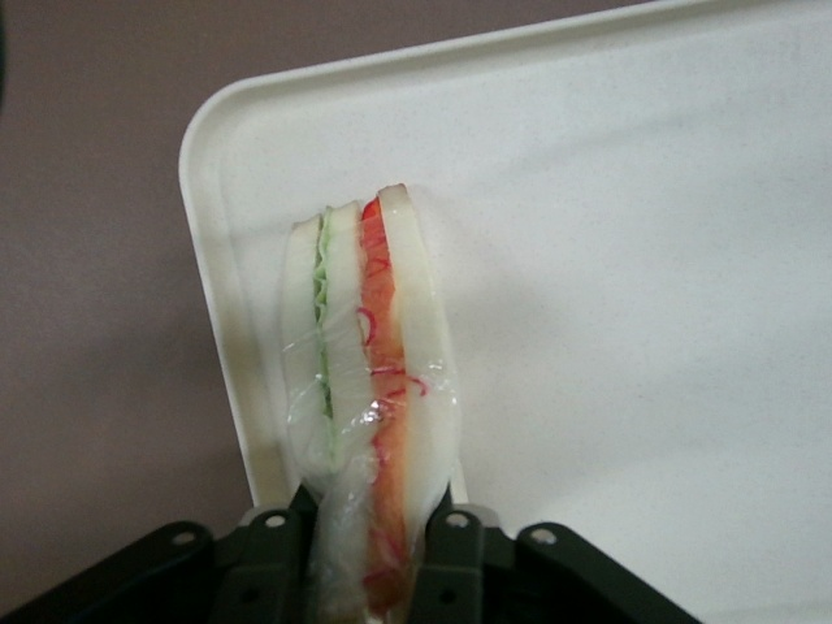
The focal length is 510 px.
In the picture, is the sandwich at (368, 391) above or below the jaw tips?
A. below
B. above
B

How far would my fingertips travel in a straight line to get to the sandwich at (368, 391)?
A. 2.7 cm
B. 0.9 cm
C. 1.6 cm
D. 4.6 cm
D

